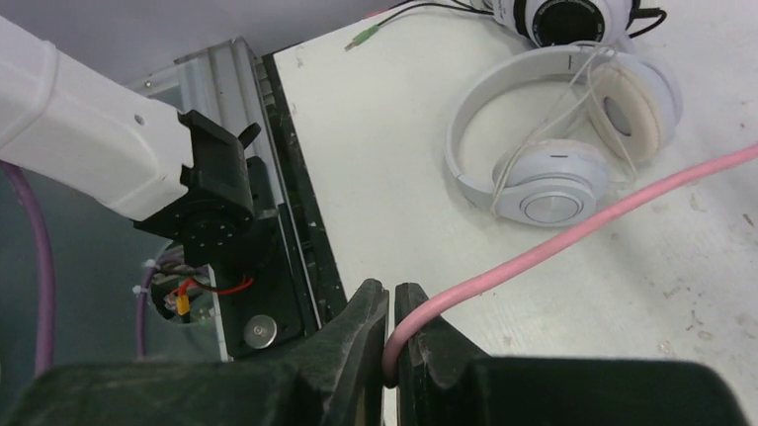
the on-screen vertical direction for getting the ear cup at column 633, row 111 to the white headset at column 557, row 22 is up
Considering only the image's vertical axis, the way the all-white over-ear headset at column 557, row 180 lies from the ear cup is down.
